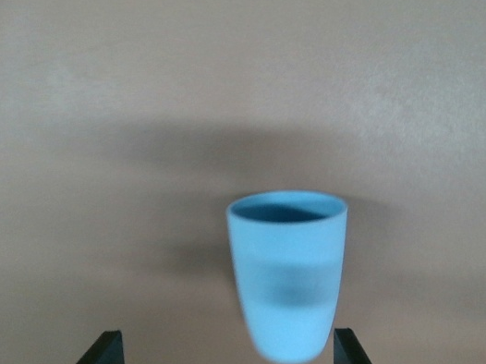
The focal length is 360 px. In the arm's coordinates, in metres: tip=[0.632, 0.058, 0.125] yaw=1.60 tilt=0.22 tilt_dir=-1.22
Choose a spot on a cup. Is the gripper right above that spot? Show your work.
Cup: at (288, 273)
Spot straight below the gripper: (254, 283)
Gap right in the picture ≈ 0.021 m
Gap up in the picture ≈ 0.009 m
Picture right, in the arm's axes = (cos(yaw), sin(yaw)) = (cos(1.60), sin(1.60)) = (-0.029, 1.000)
Picture up, in the arm's axes = (-sin(yaw), cos(yaw)) = (-1.000, -0.029)
Move = gap right × picture right + gap up × picture up = 0.021 × (-0.029, 1.000) + 0.009 × (-1.000, -0.029) = (-0.010, 0.021) m
Goal = tip + move = (0.632, 0.058) + (-0.010, 0.021) = (0.622, 0.079) m
Distance to move = √((-0.010)² + 0.021²) = 0.023 m
Lined up (within 0.02 m)? 0.023 ≥ 0.02, so no
